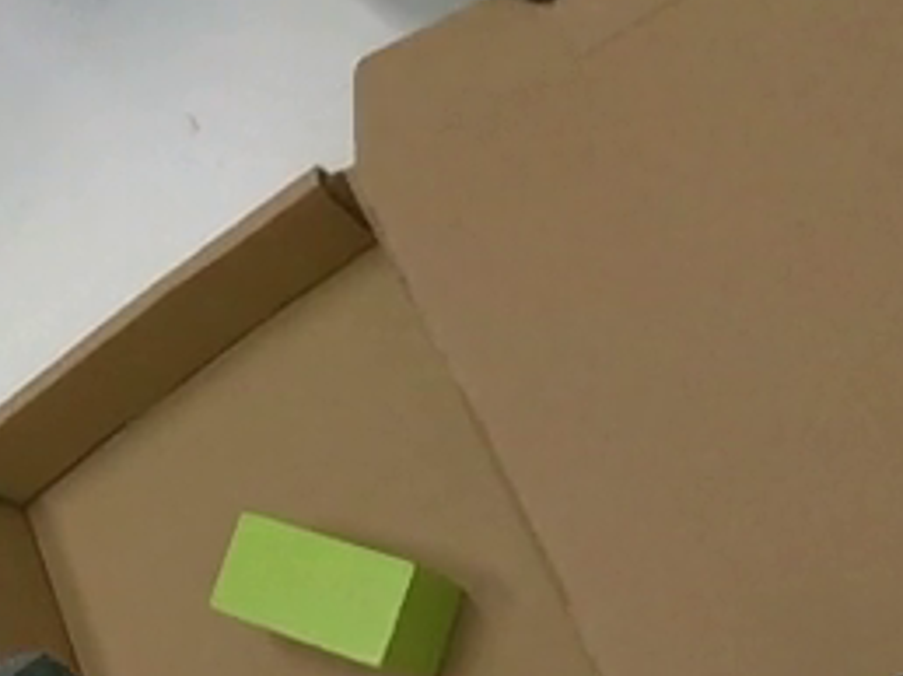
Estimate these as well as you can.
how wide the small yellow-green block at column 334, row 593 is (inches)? I'd put it at 1.0 in.
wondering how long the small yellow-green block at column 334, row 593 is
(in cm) I'd say 5.6 cm.
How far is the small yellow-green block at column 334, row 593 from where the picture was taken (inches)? I'd say 12.0 in.
